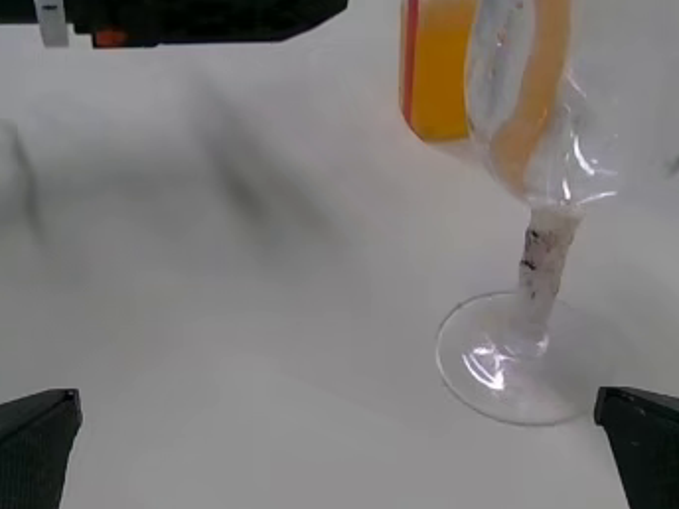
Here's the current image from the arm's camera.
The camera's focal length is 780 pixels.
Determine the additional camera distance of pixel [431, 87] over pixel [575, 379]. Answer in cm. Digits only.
9.7
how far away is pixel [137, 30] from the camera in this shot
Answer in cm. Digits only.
30.6
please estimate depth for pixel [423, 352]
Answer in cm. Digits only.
31.4
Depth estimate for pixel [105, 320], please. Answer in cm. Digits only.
32.9
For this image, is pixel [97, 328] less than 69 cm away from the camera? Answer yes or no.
Yes
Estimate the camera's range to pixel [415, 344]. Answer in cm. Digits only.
31.6
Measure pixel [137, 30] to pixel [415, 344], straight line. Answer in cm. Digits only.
16.5
